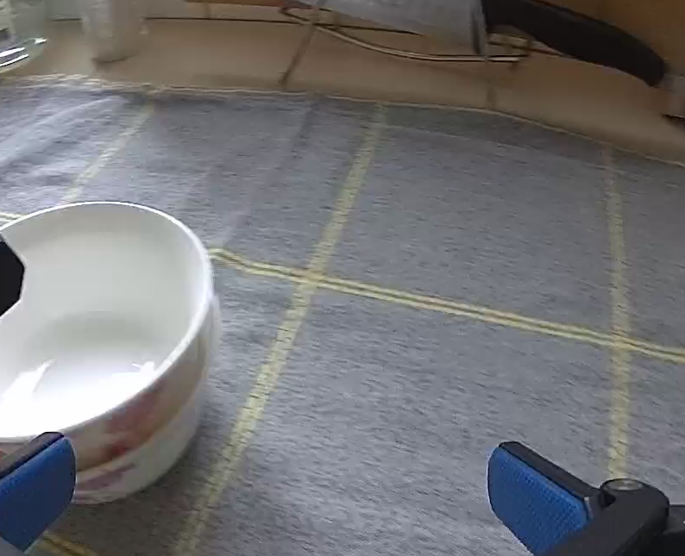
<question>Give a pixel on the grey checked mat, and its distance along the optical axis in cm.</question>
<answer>(436, 307), 28.3 cm</answer>
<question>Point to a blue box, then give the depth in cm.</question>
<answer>not in the image</answer>
